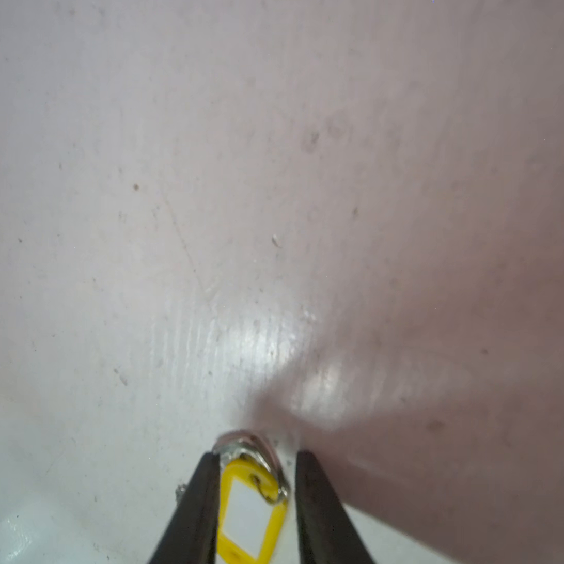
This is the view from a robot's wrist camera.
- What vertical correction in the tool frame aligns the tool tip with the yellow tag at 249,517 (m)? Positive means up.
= -0.032
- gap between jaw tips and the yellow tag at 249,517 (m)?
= 0.033
